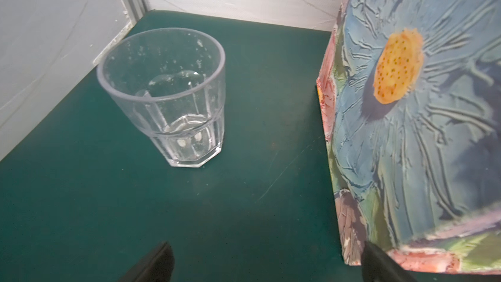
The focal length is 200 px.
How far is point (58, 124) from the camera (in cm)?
21.3
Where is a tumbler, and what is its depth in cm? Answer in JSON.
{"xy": [165, 101], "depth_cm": 12.5}
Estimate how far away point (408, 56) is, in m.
0.095
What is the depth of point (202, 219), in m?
0.165
